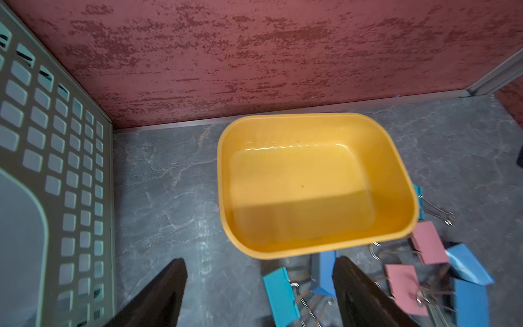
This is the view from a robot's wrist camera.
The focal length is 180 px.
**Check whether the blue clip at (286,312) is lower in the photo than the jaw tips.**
Yes.

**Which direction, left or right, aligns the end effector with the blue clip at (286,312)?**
Right.

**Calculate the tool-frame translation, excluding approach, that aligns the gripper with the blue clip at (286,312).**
30 mm to the right and 148 mm down.

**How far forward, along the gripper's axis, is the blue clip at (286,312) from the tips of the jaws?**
50 mm.

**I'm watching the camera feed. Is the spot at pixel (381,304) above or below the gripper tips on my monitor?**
Below.

